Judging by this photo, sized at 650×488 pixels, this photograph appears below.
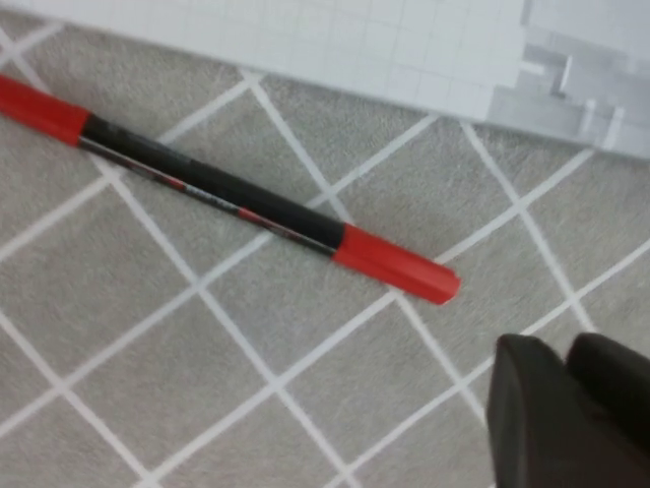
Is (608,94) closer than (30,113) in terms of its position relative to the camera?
No

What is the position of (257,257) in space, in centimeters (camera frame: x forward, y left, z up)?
(18.0, 1.8, -0.2)

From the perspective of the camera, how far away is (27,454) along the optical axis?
0.18 metres

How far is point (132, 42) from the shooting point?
164 mm

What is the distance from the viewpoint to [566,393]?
8.6 cm

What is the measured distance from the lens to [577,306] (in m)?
0.20

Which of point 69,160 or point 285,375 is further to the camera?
point 285,375

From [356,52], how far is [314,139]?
0.03 meters

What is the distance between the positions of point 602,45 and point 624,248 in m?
0.07

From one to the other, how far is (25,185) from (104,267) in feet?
0.10

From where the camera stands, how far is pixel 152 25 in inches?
6.30

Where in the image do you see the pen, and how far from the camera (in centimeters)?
(255, 208), 17.0 centimeters

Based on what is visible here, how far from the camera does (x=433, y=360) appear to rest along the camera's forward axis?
196mm

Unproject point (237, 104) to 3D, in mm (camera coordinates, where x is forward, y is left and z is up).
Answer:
(172, 23, 41)

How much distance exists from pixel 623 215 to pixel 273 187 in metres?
0.11

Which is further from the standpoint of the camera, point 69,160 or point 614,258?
point 614,258

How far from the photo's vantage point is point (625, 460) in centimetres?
6.4

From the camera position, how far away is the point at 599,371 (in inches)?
4.03
